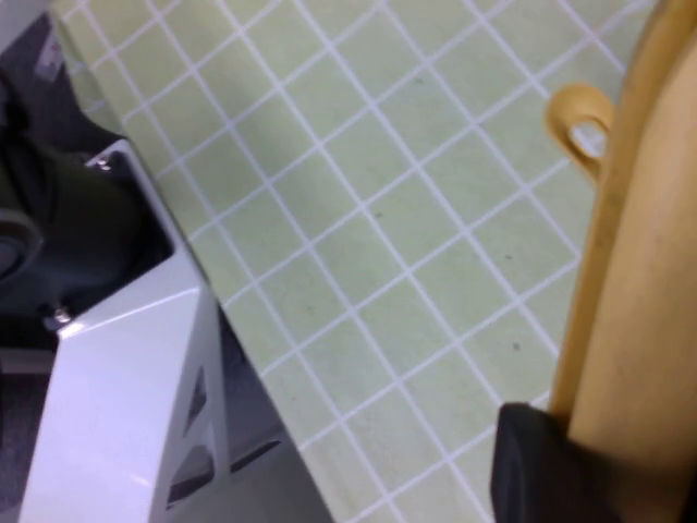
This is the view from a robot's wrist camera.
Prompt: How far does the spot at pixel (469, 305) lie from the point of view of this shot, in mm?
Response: around 374 mm

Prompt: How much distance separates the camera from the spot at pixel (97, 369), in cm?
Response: around 43.1 cm

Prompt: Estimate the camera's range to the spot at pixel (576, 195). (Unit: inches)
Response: around 14.4 in

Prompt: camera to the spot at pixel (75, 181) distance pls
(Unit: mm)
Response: around 369 mm

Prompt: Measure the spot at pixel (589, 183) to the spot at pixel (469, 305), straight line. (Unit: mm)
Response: around 93 mm

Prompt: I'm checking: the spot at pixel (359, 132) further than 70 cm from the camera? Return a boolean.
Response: false

